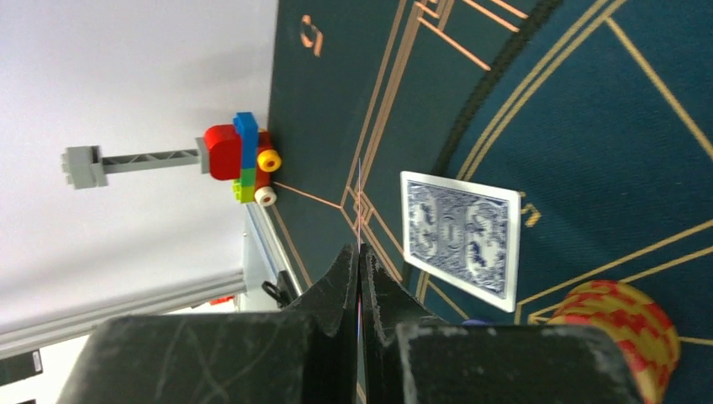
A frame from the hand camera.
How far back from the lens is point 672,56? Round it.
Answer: Approximately 0.11m.
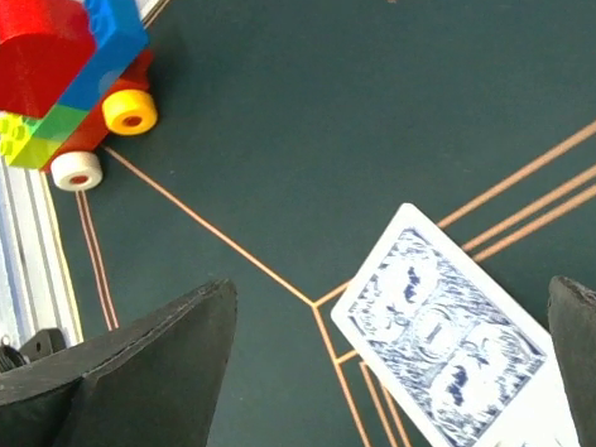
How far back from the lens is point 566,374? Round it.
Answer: Approximately 0.12m.
